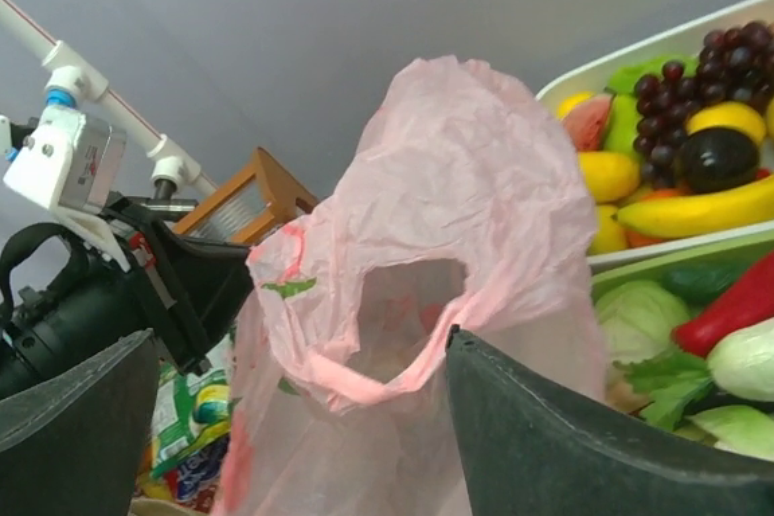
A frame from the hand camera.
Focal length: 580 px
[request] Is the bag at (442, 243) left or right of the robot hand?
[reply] right
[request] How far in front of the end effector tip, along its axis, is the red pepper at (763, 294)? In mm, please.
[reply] 172
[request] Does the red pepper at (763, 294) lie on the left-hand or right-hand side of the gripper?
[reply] right
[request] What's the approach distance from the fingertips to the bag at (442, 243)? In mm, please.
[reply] 106
